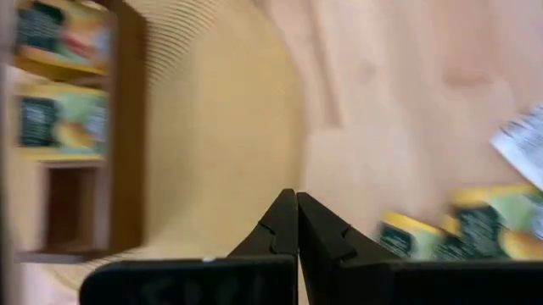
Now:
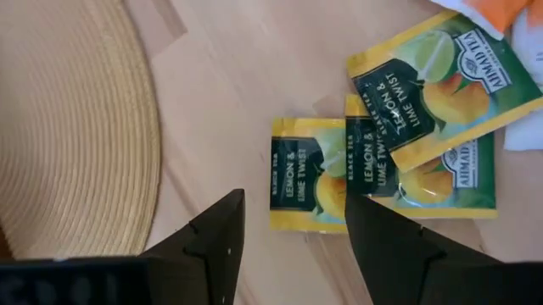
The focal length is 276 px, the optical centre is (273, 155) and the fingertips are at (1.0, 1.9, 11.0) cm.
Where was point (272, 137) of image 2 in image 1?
[381, 221]
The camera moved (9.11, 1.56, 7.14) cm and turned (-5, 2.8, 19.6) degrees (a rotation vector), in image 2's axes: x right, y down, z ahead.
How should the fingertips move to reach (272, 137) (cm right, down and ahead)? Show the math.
In image 1: (381, 221)
Lens distortion: small
With the camera's turn undone = (381, 221) rotated by (5, -2.8, -19.6) degrees = (376, 159)
Disparity in x = 376 - 272 = 104 px
Pixels from centre = 376 - 273 = 103 px
Depth = (focal length * move right - pixels from centre * move ahead) / disparity = (276 * 9.11 - 103 * 7.14) / 104 = (2514.36 - 735.42) / 104 = 1778.94 / 104 = 17.1 cm
Right of the camera = (x - centre x) * depth / focal length = (272 - 273) * 17.1 / 276 = -0.1 cm
Down from the camera = (y - centre y) * depth / focal length = (137 - 155) * 17.1 / 276 = -1.1 cm
From the fingertips = (right, down, depth) - fingertips = (-0.1, -1.1, 17.1) - (1.0, 1.9, 11.0) = (-1.1, -3.0, 6.1) cm
Would the fingertips close on that exact spot? no
